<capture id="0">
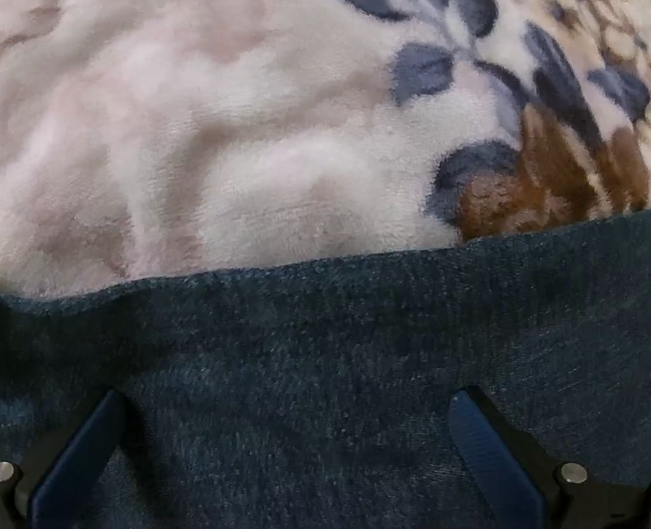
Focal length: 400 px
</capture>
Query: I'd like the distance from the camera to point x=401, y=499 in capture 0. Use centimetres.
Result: About 10.9 centimetres.
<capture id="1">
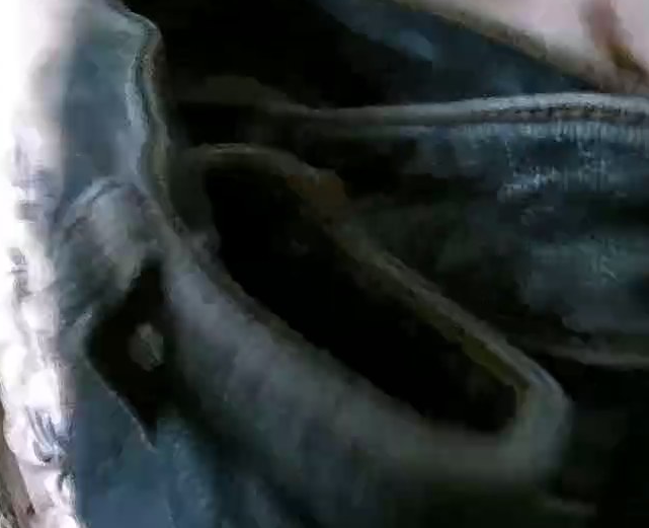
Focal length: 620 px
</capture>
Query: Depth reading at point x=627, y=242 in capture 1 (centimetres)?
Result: Depth: 6.8 centimetres.
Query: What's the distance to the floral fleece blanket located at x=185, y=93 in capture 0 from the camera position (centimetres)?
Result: That's 11.1 centimetres.
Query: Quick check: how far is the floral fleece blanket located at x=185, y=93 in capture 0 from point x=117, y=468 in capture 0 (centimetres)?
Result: About 12.4 centimetres, straight-line.
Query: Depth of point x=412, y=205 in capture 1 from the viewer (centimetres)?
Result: That's 8.6 centimetres.
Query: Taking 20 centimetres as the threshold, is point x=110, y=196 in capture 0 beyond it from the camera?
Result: No
